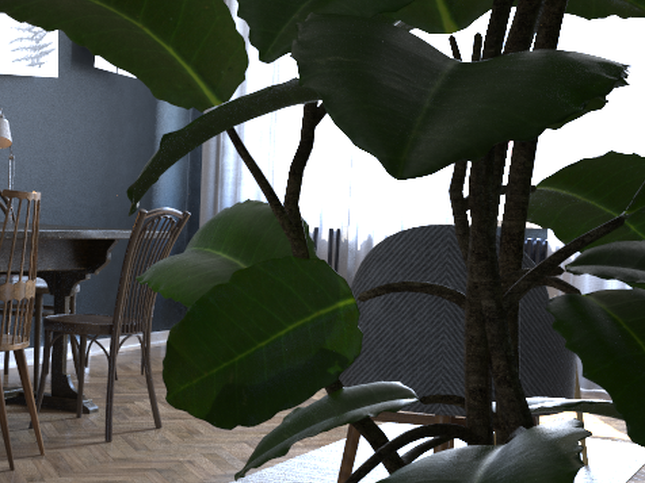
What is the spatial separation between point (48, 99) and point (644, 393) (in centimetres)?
562

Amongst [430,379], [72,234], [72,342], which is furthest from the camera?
[72,342]

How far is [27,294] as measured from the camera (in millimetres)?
3669

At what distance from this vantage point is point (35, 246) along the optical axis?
3722 mm

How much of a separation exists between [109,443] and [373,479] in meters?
0.95

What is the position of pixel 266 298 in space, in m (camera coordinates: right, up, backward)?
(-0.04, -0.04, -0.75)

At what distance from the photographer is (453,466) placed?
555 mm

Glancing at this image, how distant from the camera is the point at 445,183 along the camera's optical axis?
6476mm

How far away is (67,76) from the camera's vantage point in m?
6.10

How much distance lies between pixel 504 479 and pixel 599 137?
5780mm

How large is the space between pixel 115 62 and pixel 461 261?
6.79 ft

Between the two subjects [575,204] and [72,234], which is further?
[72,234]

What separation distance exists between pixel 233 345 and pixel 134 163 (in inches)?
240

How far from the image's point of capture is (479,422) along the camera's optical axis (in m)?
0.74

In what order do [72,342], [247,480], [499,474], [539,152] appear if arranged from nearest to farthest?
[499,474] → [247,480] → [72,342] → [539,152]

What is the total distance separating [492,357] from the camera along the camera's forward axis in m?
0.68

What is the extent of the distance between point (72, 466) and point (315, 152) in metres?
3.40

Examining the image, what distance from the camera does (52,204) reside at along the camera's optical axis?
604cm

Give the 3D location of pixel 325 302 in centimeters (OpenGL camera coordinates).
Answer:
(0, -4, -75)

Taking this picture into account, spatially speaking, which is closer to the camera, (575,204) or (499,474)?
(499,474)

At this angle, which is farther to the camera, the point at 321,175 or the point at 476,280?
the point at 321,175

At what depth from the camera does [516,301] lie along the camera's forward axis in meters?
0.68

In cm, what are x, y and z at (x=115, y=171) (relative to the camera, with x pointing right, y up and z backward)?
(-114, 39, -656)
